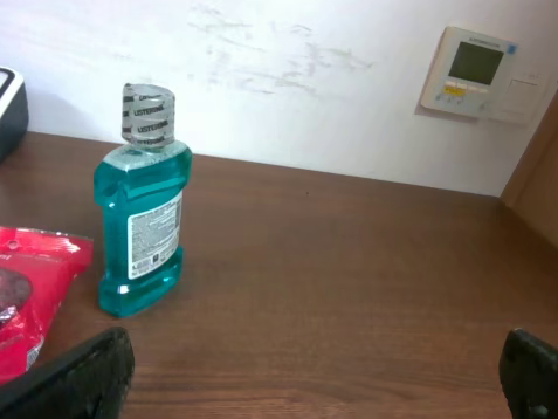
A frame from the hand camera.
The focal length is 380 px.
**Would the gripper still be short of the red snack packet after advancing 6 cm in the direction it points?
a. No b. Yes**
b

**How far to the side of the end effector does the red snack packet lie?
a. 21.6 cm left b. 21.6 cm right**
a

